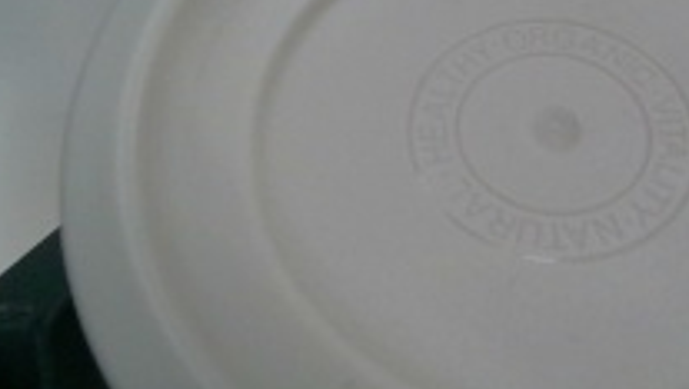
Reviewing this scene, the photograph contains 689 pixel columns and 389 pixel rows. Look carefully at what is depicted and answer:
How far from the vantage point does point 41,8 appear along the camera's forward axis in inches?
4.80

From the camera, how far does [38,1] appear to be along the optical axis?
121 mm

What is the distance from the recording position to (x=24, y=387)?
7.0 cm

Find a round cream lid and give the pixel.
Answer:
(560, 194)

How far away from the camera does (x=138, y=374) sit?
0.208 feet

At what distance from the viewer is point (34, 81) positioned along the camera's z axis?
0.129 m

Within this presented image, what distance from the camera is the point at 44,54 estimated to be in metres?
0.127

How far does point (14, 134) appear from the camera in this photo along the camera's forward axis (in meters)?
0.129

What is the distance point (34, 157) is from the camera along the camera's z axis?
0.443 ft
